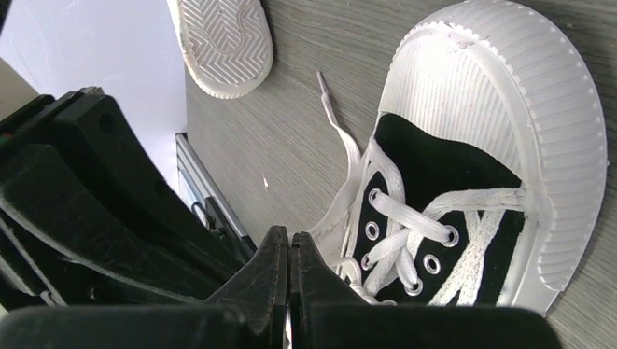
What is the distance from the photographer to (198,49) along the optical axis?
13.05 inches

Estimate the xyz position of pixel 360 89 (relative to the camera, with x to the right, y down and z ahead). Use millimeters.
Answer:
(34, -55, 264)

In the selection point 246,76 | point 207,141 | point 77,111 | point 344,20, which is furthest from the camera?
point 207,141

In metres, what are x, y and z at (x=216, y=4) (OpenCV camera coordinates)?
(-0.077, -0.142, 0.339)

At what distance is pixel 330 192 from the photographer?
1.036ft

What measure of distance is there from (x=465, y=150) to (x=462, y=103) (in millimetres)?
18

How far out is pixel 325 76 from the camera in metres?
0.297

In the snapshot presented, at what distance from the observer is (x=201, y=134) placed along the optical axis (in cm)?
62.6

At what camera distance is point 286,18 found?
0.334 meters

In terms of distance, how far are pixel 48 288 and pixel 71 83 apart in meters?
0.609

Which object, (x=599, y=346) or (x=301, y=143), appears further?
(x=301, y=143)

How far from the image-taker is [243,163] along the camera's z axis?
48.3 cm

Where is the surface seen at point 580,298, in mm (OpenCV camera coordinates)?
(109, 50, 161)

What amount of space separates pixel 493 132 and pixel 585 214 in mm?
44

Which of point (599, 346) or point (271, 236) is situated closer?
point (271, 236)

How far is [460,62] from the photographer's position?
0.146 meters

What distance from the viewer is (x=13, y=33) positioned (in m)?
0.574

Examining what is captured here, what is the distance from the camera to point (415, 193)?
174 millimetres

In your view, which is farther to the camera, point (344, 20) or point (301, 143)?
point (301, 143)

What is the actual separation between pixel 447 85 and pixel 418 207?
52 millimetres

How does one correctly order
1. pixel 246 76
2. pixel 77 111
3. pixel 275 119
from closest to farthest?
pixel 77 111
pixel 246 76
pixel 275 119

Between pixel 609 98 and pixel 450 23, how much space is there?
6.1 cm

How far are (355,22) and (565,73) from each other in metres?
0.148
